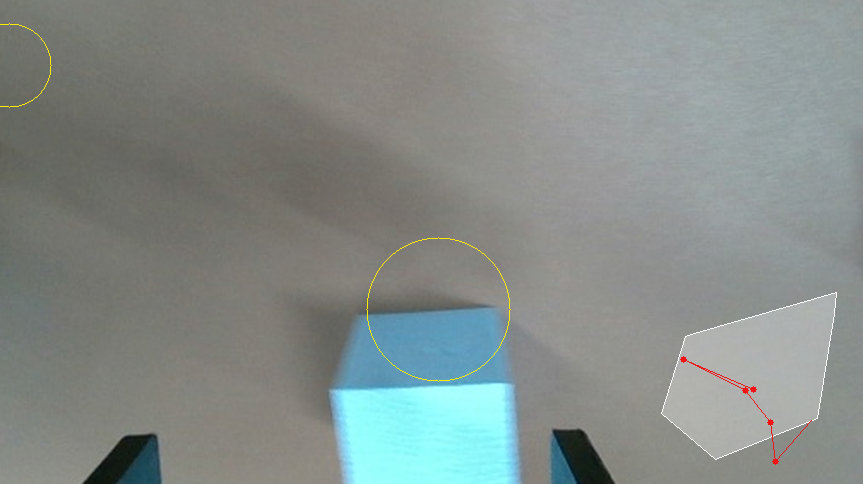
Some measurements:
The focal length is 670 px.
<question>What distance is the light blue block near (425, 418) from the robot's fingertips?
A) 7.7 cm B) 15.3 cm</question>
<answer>A</answer>
